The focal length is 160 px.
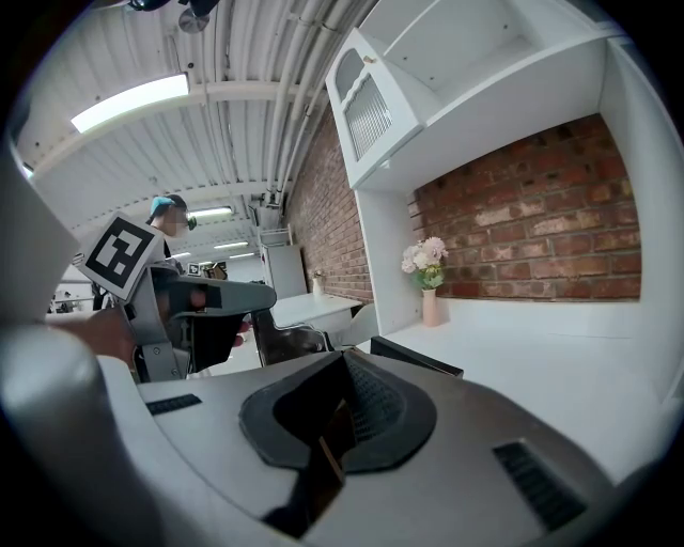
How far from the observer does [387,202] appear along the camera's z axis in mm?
551

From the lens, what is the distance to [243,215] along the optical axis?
140.78 inches

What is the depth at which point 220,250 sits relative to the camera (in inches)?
146.25

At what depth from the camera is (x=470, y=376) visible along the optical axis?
236 millimetres

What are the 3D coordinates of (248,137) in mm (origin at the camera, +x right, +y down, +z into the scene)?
(-1261, -1788, 1578)

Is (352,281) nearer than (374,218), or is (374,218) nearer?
(374,218)

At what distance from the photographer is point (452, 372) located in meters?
0.099

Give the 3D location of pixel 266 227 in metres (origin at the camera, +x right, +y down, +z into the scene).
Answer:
(-2.014, -1.181, 3.903)

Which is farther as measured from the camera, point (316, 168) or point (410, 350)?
point (316, 168)

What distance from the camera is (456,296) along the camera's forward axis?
1.795ft

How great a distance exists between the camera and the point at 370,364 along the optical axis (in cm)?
8.7

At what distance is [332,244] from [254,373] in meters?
1.473

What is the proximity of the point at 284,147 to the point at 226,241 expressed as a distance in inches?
130.14

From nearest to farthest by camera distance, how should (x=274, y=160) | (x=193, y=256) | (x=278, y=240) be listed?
(x=274, y=160), (x=278, y=240), (x=193, y=256)

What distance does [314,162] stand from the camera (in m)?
1.566

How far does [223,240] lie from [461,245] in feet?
15.880

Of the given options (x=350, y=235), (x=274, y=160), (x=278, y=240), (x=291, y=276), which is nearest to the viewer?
(x=350, y=235)

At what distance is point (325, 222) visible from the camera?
1.574 m

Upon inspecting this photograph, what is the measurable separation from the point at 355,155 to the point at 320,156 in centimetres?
129.0

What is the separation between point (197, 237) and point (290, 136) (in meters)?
3.893

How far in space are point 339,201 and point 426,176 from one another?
0.883m

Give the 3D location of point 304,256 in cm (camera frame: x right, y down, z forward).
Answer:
(-65.3, -25.1, 259.8)
